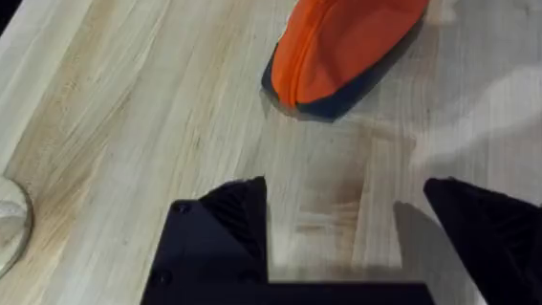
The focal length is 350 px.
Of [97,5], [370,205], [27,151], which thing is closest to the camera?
[370,205]

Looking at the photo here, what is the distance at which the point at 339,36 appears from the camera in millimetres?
251

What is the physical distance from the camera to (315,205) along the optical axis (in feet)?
0.911

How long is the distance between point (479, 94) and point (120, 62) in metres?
0.336

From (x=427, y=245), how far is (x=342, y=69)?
147mm

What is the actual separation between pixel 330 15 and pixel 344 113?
93 millimetres

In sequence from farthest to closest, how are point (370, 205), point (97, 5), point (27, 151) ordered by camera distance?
point (97, 5) > point (27, 151) > point (370, 205)

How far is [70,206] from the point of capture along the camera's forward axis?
11.76 inches

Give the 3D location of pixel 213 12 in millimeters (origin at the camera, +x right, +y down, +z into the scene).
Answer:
(-60, -145, 364)

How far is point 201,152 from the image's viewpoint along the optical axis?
1.003ft

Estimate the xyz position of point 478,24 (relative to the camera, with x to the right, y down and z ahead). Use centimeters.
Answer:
(19.1, -11.8, 32.6)

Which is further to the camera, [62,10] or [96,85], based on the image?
[62,10]

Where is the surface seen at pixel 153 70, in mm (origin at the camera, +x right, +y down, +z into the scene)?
(-116, -81, 345)

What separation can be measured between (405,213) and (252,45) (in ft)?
0.685

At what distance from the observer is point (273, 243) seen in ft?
0.884

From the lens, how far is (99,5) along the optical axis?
38.6 cm

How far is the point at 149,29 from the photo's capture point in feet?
1.200

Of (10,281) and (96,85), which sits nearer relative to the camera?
(10,281)

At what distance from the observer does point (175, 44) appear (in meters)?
0.354

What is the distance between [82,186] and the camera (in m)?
0.305

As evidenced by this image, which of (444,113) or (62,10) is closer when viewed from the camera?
(444,113)

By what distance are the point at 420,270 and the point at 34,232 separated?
1.026 ft

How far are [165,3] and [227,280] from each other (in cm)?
34.1
